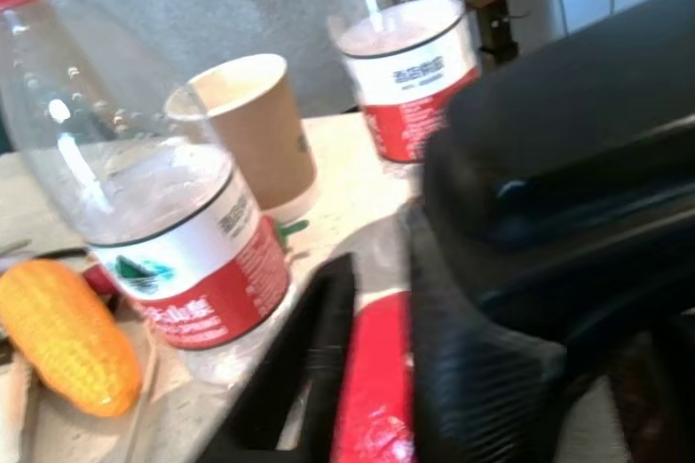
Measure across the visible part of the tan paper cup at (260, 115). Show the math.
Actual size ~ 10.8 cm
Opposite edges: (231, 60), (310, 206)
Size in the image = sqrt((310 - 231)**2 + (206 - 60)**2) = 166 px
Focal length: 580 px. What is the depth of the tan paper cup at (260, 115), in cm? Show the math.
Distance from the camera = focal length * actual size / size in the image = 580 * 10.8 / 166 = 37.7 cm
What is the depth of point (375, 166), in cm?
43.0
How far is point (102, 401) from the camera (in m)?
0.305
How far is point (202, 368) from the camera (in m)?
0.258
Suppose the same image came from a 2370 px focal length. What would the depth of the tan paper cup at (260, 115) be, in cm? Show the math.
Distance from the camera = focal length * actual size / size in the image = 2370 * 10.8 / 166 = 154.2 cm
